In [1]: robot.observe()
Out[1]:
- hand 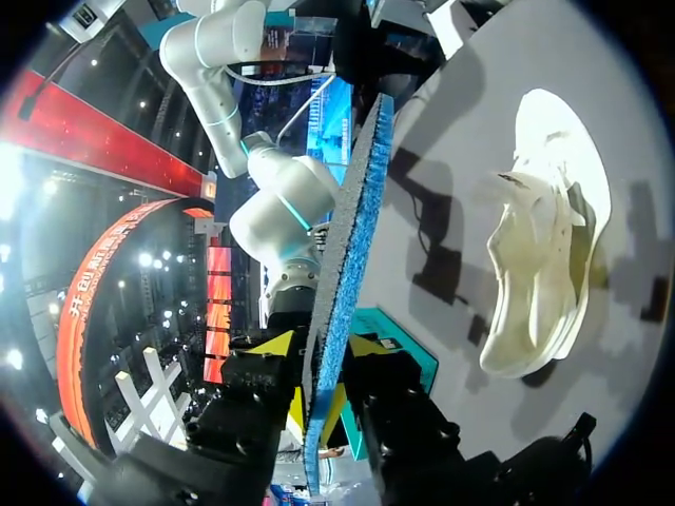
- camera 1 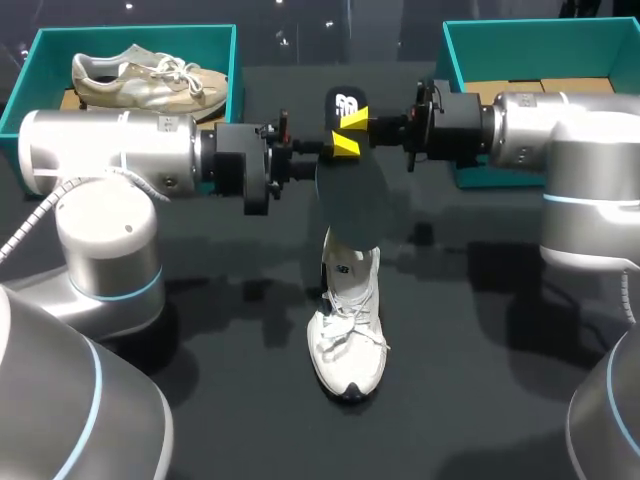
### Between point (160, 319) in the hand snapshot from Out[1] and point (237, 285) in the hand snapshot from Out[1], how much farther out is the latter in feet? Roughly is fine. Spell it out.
Five feet.

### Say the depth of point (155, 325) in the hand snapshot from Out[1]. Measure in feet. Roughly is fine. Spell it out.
Twelve feet.

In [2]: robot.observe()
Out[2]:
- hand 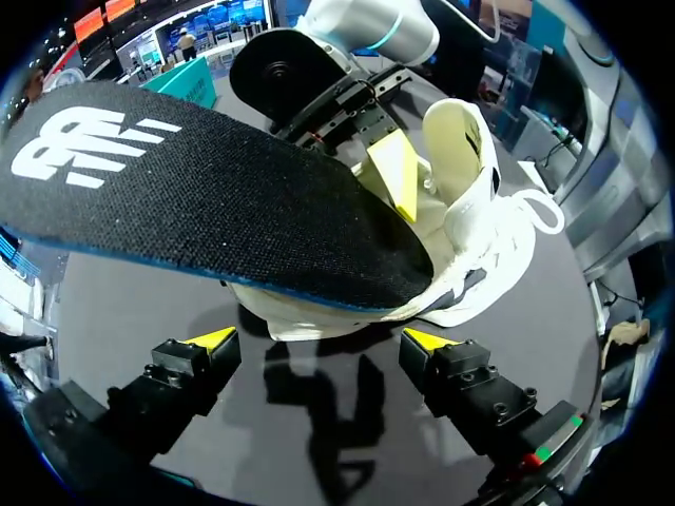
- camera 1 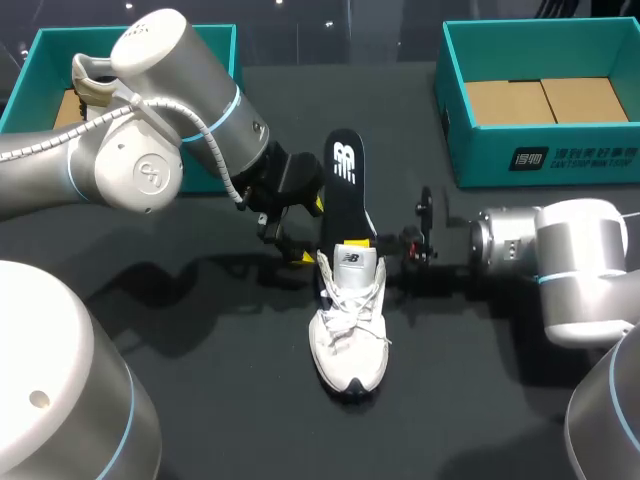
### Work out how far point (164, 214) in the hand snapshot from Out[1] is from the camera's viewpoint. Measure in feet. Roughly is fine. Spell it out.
Thirteen feet.

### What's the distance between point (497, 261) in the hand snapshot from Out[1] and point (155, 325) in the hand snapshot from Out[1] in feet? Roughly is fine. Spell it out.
Eighteen feet.

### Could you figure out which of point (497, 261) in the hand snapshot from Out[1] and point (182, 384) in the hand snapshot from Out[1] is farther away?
Point (182, 384) in the hand snapshot from Out[1].

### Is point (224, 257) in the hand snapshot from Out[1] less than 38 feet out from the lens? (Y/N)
Y.

